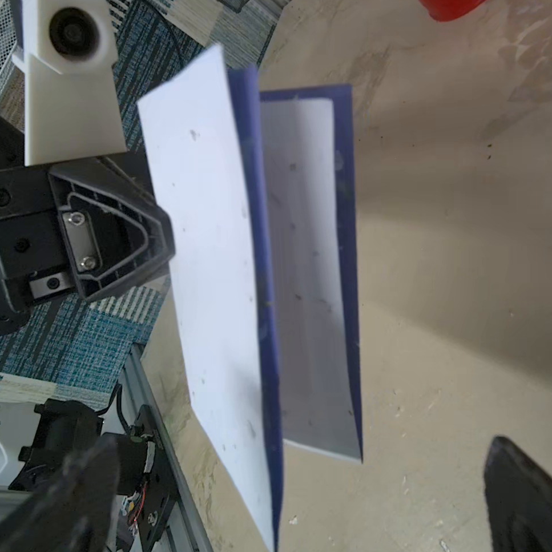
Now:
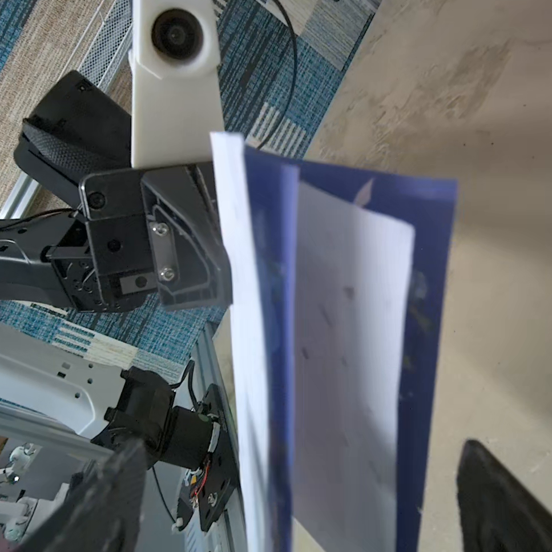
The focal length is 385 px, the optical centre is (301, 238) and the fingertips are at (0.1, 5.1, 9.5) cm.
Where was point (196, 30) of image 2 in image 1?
[92, 29]
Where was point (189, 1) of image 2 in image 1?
[85, 1]
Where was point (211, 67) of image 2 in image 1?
[109, 64]
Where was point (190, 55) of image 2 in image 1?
[88, 51]
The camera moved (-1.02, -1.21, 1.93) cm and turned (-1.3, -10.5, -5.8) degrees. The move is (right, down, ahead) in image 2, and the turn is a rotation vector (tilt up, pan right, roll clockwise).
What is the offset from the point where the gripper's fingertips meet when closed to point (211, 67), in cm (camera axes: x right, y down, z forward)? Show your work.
Match in image 1: (109, 64)
Lens distortion: small, but non-square pixels can throw off triangulation
Depth by eye ≈ 18.4 cm
Right of the camera ≈ -4.3 cm
Down from the camera ≈ -7.6 cm
Offset = (right, down, depth) - fingertips = (-4.3, -7.6, 18.4) - (0.1, 5.1, 9.5) = (-4.4, -12.7, 8.9) cm
Would the fingertips close on that exact spot? no
